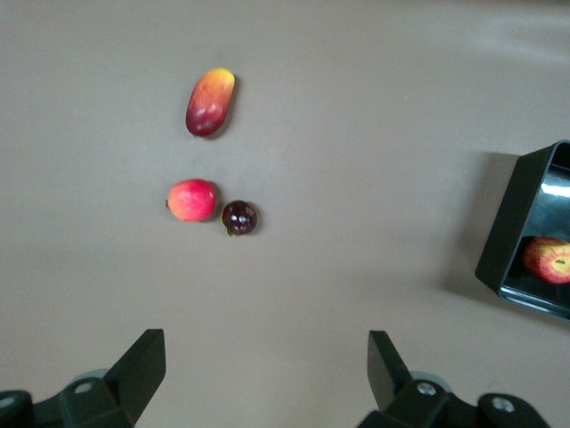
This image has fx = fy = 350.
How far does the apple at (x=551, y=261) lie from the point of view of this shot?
524 millimetres
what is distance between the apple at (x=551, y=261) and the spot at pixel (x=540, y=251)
20 millimetres
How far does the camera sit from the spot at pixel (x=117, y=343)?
672 millimetres
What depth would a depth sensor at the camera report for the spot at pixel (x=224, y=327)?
648 millimetres
